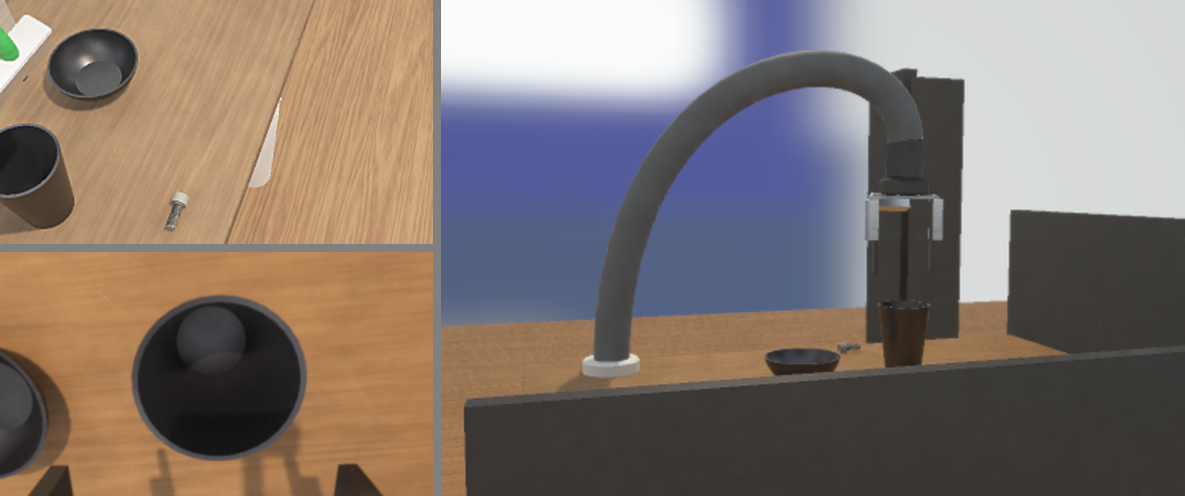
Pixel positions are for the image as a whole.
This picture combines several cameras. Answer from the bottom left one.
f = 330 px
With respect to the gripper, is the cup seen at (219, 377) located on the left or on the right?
right
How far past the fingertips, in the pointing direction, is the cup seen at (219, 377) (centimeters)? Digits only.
15.1
